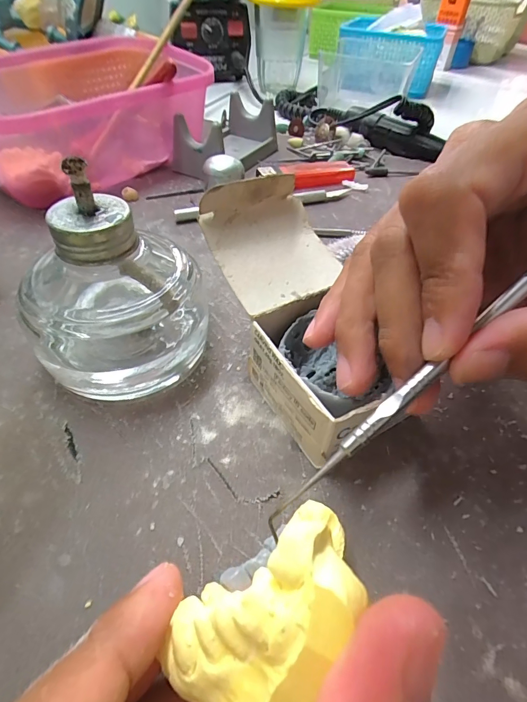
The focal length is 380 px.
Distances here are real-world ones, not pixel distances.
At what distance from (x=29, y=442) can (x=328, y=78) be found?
19.66 inches

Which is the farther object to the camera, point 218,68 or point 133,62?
point 218,68

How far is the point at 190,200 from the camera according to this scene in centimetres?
28.2

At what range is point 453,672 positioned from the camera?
106 millimetres

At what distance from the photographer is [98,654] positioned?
6.5 centimetres

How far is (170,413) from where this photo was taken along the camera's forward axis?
0.158 metres

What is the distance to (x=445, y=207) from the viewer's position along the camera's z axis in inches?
3.68

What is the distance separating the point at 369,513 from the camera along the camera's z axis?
0.134m

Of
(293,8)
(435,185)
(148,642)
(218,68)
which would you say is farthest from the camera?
(218,68)

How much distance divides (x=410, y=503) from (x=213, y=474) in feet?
0.239

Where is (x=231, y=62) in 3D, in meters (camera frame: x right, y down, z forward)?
(-0.042, -0.381, 0.496)

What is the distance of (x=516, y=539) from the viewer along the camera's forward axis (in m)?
0.130

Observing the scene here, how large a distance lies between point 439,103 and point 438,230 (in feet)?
1.841

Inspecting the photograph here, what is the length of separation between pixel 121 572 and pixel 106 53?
0.393 metres

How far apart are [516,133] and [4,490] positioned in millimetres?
194

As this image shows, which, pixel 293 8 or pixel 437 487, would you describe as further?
pixel 293 8

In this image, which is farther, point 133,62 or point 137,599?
point 133,62

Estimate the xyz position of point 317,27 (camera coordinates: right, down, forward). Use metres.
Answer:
(0.088, -0.526, 0.611)

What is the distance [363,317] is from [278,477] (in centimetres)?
6.7

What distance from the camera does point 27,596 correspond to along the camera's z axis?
11.3cm

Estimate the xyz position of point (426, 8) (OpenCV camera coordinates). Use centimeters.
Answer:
(28.2, -59.4, 65.3)

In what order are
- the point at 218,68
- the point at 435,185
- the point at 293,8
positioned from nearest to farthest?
the point at 435,185 < the point at 293,8 < the point at 218,68

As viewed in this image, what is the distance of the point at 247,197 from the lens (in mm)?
164
